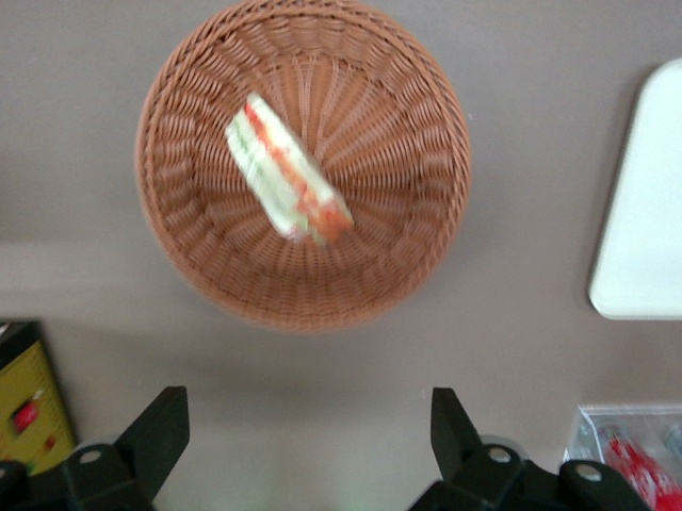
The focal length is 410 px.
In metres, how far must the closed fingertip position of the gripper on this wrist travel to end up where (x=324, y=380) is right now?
0.35

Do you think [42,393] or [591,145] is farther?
[42,393]

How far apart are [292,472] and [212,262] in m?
0.33

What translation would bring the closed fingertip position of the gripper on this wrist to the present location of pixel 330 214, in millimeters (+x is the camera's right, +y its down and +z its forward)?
(2, -87, 142)

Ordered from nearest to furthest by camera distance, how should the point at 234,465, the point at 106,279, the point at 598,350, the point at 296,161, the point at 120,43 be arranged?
the point at 296,161 < the point at 120,43 < the point at 106,279 < the point at 598,350 < the point at 234,465

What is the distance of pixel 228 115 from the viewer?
1.262 ft

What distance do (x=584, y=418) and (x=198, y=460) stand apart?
0.51 meters

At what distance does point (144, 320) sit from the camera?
0.47 meters

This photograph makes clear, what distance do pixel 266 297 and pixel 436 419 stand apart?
30.3 centimetres

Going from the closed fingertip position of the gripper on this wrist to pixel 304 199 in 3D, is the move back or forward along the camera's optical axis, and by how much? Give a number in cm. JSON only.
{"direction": "forward", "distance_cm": 13.4}

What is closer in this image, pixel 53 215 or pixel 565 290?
pixel 53 215

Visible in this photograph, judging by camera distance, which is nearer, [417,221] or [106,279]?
[417,221]

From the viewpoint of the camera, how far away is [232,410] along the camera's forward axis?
1.700 ft

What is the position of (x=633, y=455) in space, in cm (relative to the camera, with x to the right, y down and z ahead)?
(33.7, 22.6, 47.9)

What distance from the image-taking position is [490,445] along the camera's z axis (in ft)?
0.36

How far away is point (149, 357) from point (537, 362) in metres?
0.47

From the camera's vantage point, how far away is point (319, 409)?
52.0 cm

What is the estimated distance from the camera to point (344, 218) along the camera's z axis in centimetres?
35.1

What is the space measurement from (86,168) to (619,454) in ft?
2.19

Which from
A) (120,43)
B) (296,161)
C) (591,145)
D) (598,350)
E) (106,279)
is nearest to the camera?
(296,161)

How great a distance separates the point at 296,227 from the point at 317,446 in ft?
1.19

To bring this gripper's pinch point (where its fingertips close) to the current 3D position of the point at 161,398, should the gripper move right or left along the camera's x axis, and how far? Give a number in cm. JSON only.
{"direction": "left", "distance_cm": 4.8}

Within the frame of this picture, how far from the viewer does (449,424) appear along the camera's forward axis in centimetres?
12.1

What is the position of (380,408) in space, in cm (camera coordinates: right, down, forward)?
(4.7, 18.6, 52.1)

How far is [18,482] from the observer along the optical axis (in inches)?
3.91

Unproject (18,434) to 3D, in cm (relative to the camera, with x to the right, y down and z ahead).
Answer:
(-33.4, 17.9, 42.4)

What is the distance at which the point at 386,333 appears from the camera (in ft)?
1.58
